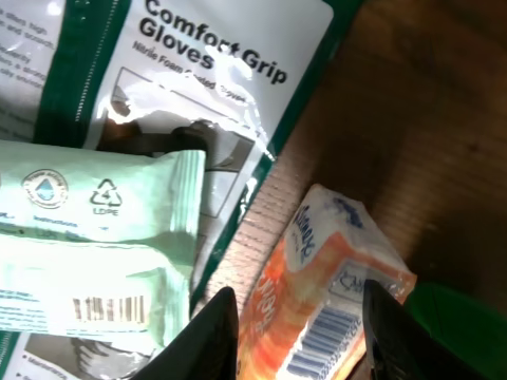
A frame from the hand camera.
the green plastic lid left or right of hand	right
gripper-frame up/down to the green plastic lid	down 2.7 cm
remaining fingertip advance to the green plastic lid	1.6 cm
